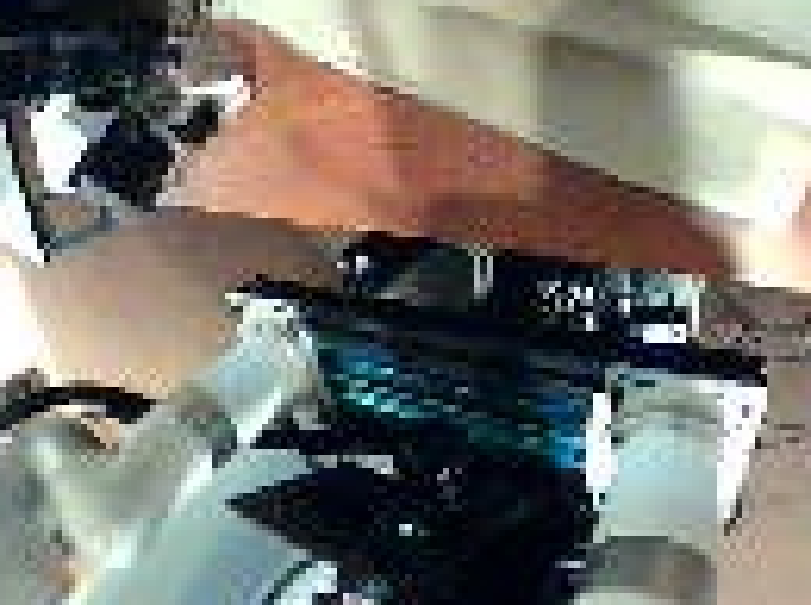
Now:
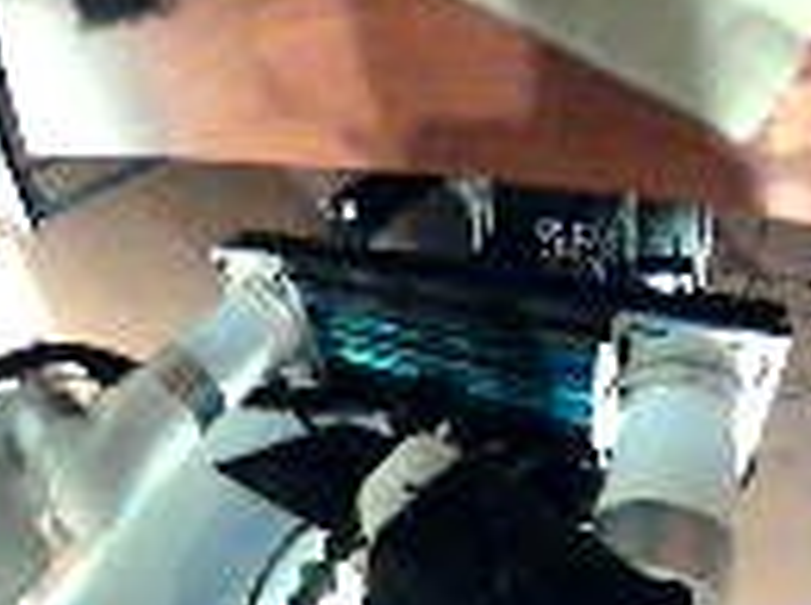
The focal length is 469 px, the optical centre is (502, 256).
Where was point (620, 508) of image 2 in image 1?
[615, 546]
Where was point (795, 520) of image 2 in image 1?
[790, 564]
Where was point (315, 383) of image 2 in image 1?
[323, 425]
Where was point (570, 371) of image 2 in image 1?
[566, 418]
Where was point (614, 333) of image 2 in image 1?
[607, 384]
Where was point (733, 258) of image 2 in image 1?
[727, 307]
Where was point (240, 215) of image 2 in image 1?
[254, 264]
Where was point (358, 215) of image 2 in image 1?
[370, 266]
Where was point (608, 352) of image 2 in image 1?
[601, 401]
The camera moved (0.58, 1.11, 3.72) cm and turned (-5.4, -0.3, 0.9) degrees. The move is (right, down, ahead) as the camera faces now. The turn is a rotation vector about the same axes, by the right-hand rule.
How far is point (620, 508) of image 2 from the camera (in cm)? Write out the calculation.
Same point in image 1: (615, 546)
Lens distortion: too large to triangulate
Estimated depth ≈ 26.2 cm
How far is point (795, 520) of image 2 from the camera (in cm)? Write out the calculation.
Same point in image 1: (790, 564)
Lens distortion: too large to triangulate
Estimated depth ≈ 133.6 cm
